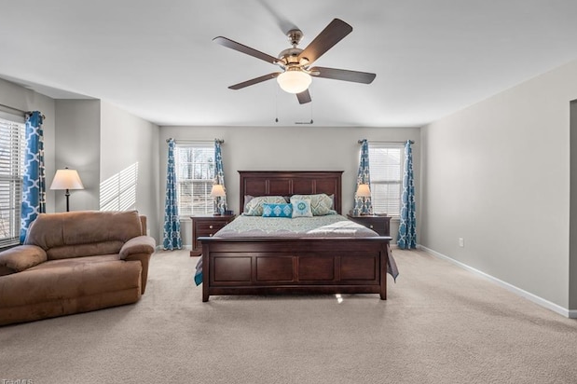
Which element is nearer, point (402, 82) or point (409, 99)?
point (402, 82)

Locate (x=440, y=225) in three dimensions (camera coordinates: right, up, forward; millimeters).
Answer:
(2803, -609, 5036)

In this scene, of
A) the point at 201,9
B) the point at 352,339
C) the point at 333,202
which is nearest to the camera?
the point at 201,9

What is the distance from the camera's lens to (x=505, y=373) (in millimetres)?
1910

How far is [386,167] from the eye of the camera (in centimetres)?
581

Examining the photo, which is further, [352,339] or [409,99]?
[409,99]

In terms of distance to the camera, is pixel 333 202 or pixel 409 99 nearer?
pixel 409 99

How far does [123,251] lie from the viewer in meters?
3.08

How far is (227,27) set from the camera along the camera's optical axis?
216 cm

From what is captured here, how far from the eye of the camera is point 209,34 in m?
2.25

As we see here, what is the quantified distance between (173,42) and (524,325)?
4.10m

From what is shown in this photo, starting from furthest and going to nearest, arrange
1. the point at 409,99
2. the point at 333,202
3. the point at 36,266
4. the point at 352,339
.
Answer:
the point at 333,202
the point at 409,99
the point at 36,266
the point at 352,339

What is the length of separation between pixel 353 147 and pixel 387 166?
84 centimetres

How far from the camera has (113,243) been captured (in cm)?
348

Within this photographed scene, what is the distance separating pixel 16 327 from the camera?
2559 mm

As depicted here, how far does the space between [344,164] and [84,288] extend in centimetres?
459

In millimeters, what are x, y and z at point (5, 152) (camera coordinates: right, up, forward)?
(-3517, 493, 3446)

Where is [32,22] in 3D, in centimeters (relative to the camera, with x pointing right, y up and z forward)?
(-197, 130, 212)

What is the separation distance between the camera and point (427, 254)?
5.21 m

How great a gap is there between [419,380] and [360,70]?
9.08 feet

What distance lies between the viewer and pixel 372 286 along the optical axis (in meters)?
3.18

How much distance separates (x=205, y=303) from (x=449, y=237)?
4116mm

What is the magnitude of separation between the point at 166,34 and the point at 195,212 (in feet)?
13.3
